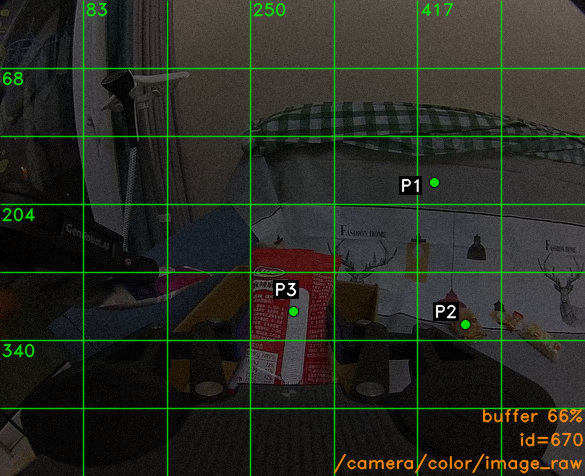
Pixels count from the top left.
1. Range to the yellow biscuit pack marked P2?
Looks like 44.5 cm.
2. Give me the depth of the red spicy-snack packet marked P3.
Roughly 13.3 cm from the viewpoint.
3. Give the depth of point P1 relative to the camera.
It's 61.7 cm away.
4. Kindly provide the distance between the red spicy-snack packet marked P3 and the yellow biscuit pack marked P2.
Somewhere around 48.2 cm.
